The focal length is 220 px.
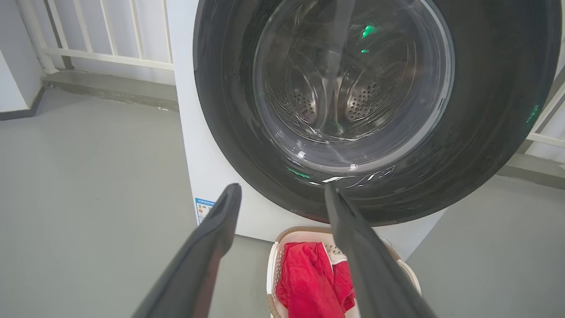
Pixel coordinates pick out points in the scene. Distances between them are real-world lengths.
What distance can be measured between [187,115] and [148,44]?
0.905 metres

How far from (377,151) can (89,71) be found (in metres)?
1.647

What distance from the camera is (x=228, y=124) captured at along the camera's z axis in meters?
0.423

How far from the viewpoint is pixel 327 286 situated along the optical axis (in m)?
0.429

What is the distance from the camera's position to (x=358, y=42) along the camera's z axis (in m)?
0.359

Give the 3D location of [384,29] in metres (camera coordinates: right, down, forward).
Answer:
(0.161, -0.194, 0.334)

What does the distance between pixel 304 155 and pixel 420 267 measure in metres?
0.529

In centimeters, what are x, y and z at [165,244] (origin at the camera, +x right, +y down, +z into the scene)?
(-32.3, 25.6, 59.4)

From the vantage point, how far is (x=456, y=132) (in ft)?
1.116

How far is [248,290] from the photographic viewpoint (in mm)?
518

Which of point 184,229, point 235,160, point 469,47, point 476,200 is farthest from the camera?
point 476,200

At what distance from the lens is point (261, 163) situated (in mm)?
450

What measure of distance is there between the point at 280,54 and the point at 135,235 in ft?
2.067

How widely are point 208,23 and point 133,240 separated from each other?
1.974 feet

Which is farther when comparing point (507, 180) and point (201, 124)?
point (507, 180)

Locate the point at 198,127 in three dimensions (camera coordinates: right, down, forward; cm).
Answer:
(-18.2, -5.5, 47.5)

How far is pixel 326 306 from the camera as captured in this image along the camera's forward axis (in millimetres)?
397

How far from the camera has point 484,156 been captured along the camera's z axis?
31.1 centimetres

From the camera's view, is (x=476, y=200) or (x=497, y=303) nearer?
(x=497, y=303)

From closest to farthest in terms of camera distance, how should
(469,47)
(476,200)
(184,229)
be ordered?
(469,47), (184,229), (476,200)

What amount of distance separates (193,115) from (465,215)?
108.6cm

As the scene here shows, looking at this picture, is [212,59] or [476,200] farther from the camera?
[476,200]

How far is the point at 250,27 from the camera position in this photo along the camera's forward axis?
1.146ft
